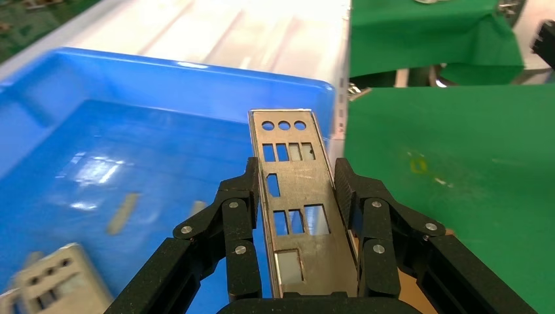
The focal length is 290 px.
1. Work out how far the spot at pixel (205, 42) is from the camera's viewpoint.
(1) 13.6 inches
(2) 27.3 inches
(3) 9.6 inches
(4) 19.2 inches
(4) 19.2 inches
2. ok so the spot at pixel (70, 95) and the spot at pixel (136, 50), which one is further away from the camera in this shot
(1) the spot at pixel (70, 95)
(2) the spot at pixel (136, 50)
(2) the spot at pixel (136, 50)
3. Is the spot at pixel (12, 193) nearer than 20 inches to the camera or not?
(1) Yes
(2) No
(1) Yes
